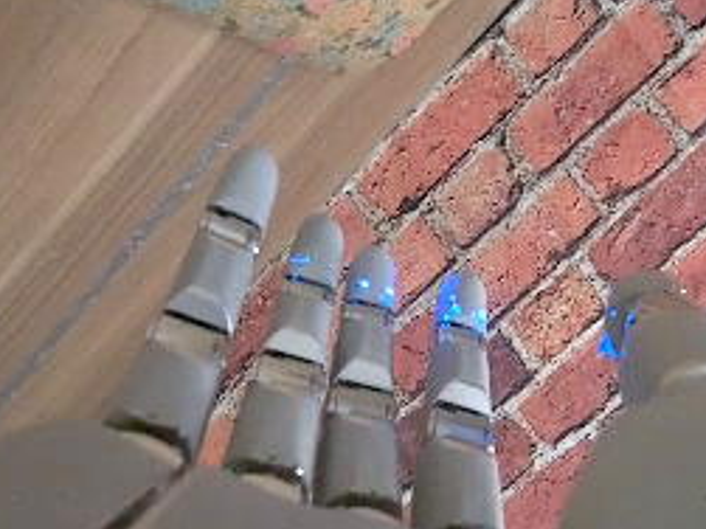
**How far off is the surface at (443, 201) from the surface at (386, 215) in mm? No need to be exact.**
60

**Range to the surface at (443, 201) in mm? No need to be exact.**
653

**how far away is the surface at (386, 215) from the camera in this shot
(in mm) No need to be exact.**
668

